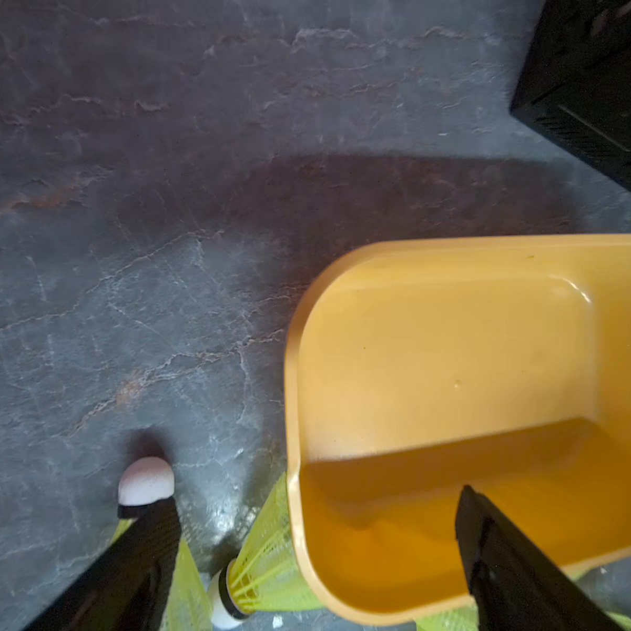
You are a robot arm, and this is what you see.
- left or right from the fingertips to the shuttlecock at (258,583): Left.
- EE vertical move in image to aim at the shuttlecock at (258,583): Down.
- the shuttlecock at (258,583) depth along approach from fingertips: 3.8 cm.
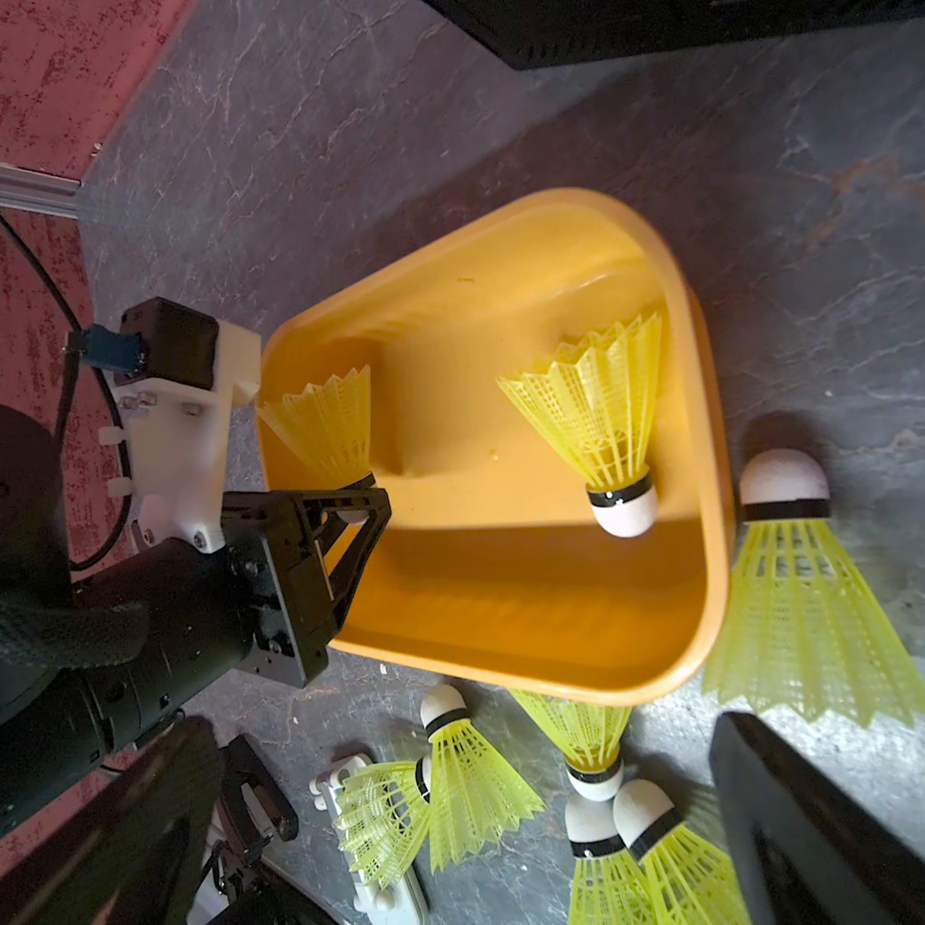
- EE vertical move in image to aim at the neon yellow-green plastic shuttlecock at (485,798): Down.
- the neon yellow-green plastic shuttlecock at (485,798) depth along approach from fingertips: 9.8 cm.
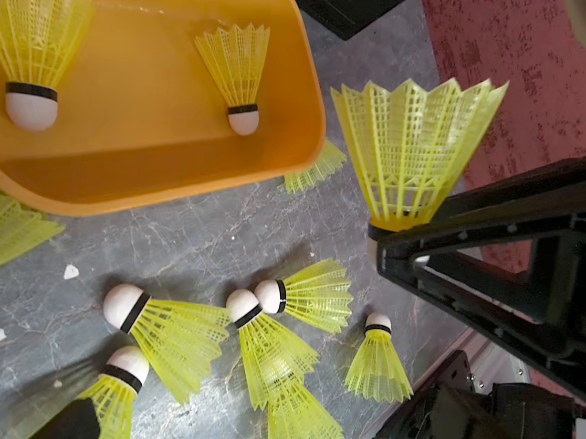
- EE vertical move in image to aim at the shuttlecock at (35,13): Up.
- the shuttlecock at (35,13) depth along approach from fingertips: 15.6 cm.
